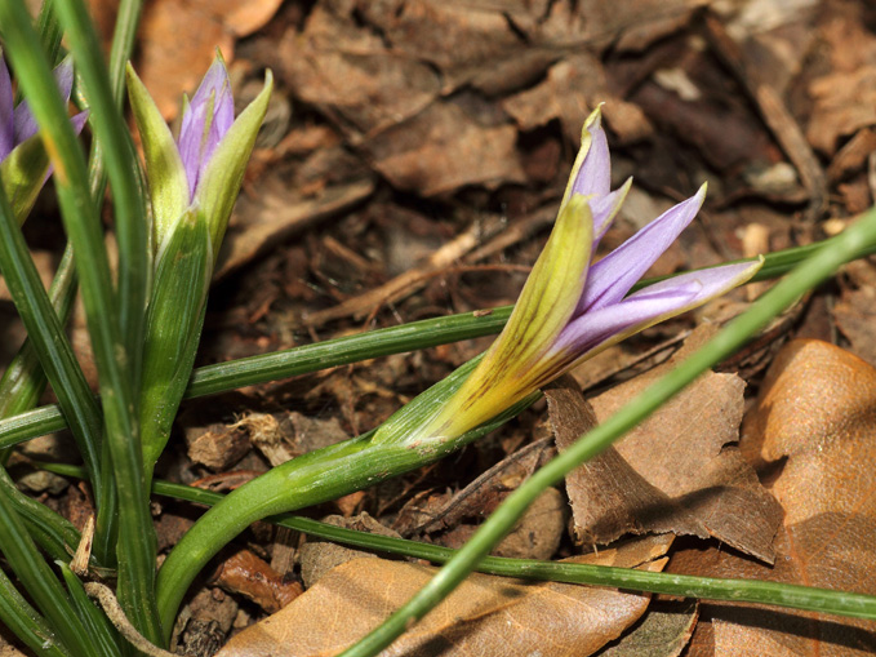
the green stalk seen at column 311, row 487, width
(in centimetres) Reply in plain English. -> Maybe 0.4 centimetres.
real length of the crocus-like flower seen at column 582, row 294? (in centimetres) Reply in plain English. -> Maybe 2.8 centimetres.
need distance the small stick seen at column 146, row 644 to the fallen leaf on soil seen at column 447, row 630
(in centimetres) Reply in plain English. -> Approximately 2.5 centimetres.
